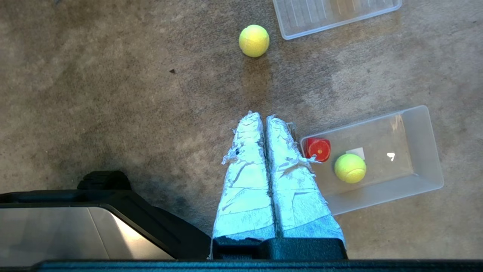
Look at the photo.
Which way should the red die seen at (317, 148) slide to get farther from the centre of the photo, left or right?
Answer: right
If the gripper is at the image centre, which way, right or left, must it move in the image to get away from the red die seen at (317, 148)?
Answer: left
